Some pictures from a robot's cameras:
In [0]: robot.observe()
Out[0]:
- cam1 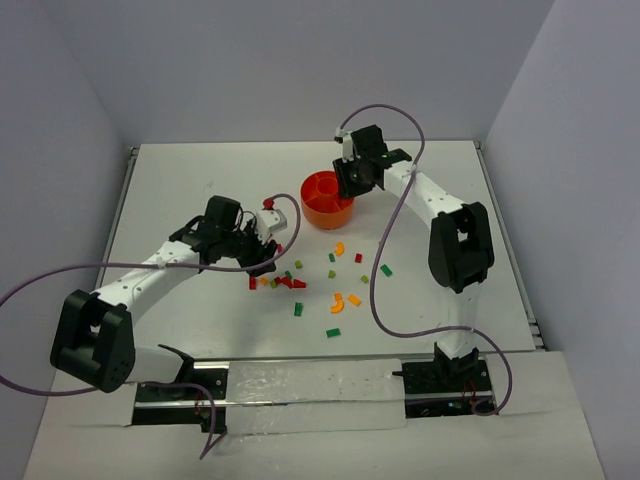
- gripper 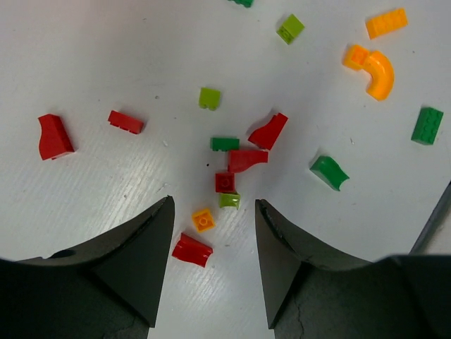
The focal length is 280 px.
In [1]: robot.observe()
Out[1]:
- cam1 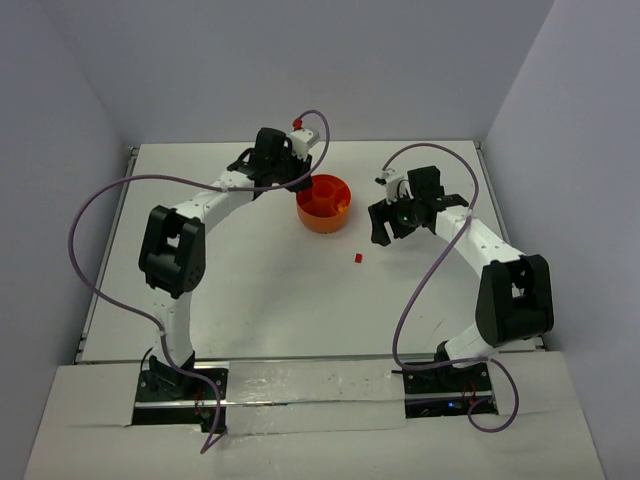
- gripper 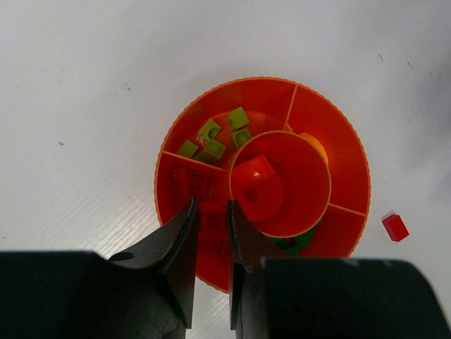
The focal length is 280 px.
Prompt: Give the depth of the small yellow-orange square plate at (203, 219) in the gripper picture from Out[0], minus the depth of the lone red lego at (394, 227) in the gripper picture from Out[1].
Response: -0.052 m

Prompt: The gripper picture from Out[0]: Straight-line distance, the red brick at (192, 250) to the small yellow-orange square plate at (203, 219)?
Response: 0.028 m

